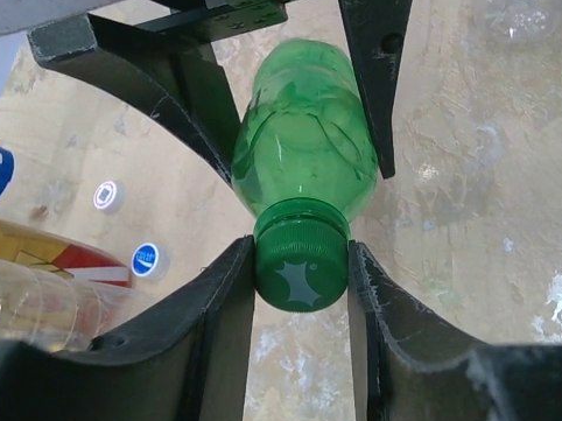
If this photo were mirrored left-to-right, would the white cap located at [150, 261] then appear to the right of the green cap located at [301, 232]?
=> yes
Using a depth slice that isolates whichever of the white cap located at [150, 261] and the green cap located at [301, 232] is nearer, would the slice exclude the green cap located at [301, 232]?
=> no
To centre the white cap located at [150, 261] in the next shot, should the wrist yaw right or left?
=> left
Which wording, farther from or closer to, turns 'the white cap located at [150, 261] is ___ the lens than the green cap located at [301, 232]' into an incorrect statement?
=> closer to
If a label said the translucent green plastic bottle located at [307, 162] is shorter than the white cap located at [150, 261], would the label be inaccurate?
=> yes
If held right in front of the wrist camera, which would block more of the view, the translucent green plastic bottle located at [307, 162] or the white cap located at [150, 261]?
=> the translucent green plastic bottle
